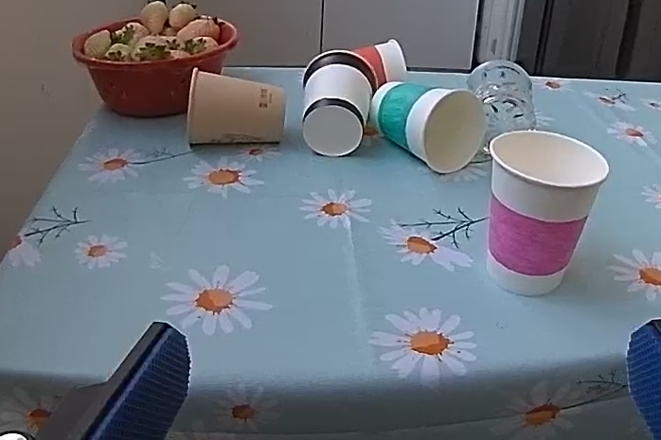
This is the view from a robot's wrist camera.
1. If someone accidentally deleted half the image and the pink-banded paper cup vanished, which half went, left or right?
Right
2. Cutting the print down the middle and keeping only the left piece, would you still have most of the pink-banded paper cup?
No
